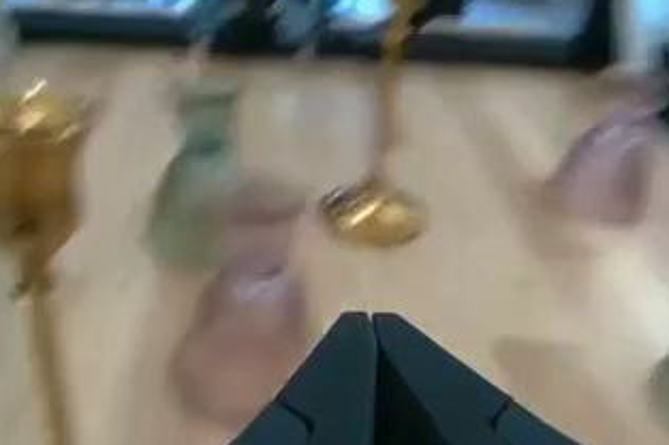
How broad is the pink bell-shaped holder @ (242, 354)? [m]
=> Best guess: 0.047 m.
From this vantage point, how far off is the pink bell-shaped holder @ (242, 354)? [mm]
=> It's roughly 293 mm from the lens.
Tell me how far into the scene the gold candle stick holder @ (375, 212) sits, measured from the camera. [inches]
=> Estimated at 17.1 in.
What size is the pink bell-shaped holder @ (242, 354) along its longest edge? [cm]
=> I'd say 10.5 cm.
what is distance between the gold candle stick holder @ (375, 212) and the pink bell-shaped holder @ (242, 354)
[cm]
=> Roughly 16.9 cm in a straight line.
